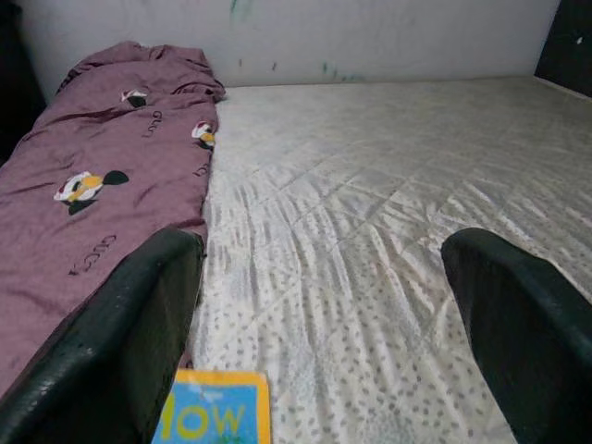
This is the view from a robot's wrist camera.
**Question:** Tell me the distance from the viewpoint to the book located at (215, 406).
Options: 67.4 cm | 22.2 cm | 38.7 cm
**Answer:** 38.7 cm

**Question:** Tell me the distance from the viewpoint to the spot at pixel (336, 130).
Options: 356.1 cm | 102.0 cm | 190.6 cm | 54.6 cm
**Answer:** 102.0 cm

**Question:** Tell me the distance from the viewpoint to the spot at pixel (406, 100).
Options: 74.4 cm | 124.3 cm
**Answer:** 124.3 cm

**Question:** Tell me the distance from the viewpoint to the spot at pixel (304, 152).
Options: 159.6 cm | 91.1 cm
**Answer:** 91.1 cm

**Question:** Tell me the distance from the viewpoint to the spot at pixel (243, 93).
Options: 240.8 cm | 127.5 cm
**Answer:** 127.5 cm

